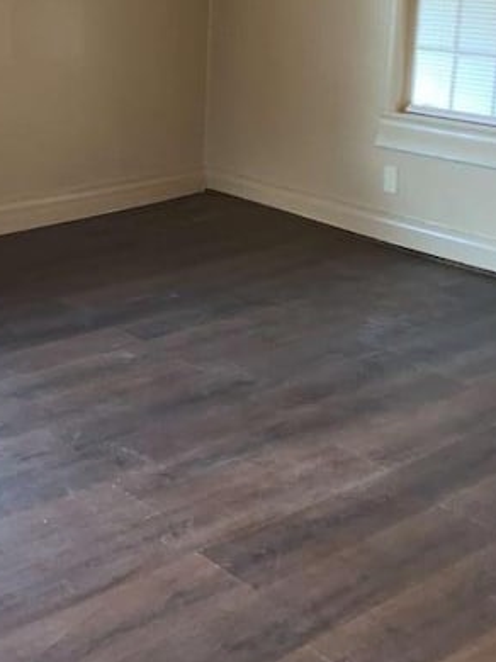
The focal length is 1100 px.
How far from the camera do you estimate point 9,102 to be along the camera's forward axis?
17.5 feet

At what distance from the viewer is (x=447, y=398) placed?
3.82 metres

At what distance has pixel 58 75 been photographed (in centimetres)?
551

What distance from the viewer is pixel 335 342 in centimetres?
427

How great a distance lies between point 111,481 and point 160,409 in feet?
1.66

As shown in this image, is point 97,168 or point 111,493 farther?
point 97,168

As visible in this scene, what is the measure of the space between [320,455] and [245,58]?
3246 mm

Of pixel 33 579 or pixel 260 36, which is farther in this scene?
pixel 260 36

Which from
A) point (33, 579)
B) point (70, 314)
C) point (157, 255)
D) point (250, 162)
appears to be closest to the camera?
point (33, 579)

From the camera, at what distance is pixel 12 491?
3.10 metres

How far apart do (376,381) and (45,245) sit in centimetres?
211

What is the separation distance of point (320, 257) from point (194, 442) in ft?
6.76

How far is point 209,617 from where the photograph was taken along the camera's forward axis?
2.61 m

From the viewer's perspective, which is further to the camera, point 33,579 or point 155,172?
point 155,172

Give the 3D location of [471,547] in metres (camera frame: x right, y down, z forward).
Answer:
(0.56, 0.54, 2.95)

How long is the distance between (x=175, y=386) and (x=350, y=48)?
2437 millimetres

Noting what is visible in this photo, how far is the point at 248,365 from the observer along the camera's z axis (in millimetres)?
4017

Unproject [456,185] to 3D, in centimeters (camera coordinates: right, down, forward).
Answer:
(97, -68, 521)

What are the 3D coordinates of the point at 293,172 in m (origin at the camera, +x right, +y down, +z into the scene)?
(0.24, -0.86, 5.97)

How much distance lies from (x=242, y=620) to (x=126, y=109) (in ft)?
12.6

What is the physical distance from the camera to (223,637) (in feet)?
8.34

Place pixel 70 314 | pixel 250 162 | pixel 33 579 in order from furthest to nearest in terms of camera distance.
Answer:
pixel 250 162 → pixel 70 314 → pixel 33 579

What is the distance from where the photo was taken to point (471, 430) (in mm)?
3593
